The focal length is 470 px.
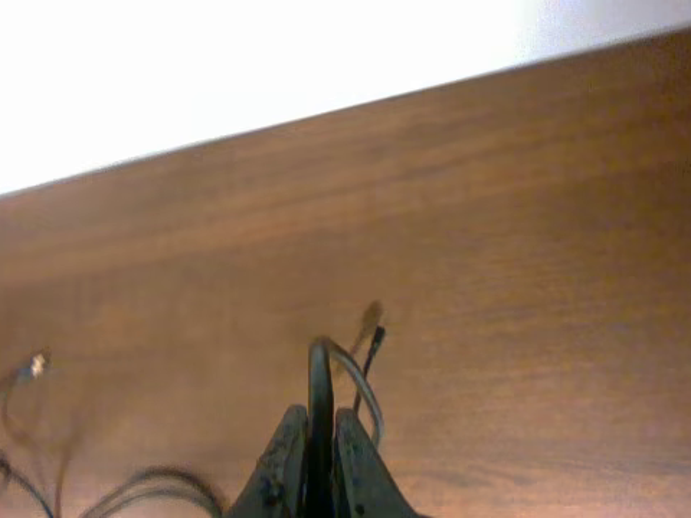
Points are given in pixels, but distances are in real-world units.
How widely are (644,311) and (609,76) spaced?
9.78 inches

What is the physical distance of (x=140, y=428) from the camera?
515 mm

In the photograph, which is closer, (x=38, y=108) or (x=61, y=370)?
(x=38, y=108)

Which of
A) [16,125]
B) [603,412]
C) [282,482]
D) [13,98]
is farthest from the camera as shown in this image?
[16,125]

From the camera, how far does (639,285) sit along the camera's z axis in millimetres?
437

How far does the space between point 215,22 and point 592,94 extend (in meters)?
0.389

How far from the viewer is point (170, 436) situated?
504 millimetres

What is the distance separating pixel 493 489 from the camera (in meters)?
0.420

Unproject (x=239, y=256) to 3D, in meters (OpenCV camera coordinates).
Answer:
(-0.124, -0.003, 0.544)

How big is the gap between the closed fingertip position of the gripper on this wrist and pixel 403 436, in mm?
384

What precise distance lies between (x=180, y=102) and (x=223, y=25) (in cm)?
13.0

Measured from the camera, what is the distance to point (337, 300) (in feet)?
1.644

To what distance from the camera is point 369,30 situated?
46.0cm

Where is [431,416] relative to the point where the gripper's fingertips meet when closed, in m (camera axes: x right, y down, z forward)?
(0.085, 0.115, 0.353)

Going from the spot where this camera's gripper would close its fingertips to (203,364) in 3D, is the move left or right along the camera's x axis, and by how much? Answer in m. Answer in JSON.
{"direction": "left", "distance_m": 0.155}

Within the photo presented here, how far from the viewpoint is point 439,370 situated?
0.458m

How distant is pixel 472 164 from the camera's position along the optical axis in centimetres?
50.7

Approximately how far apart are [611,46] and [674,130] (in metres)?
0.115

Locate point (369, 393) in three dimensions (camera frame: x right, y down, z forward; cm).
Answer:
(2.3, 13.3, 46.4)

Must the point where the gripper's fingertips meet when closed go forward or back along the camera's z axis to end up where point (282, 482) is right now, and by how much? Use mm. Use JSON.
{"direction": "back", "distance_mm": 32}

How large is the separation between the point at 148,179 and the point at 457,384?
0.458m

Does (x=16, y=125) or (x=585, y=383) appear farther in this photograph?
(x=16, y=125)

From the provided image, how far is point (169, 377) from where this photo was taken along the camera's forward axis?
52.3 cm

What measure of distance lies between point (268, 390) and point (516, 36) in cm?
45.2

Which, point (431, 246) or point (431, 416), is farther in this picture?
point (431, 246)

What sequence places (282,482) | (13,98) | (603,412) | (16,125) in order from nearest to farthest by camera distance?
1. (282,482)
2. (603,412)
3. (13,98)
4. (16,125)

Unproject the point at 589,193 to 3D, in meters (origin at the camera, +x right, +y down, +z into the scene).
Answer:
(0.241, -0.065, 0.471)
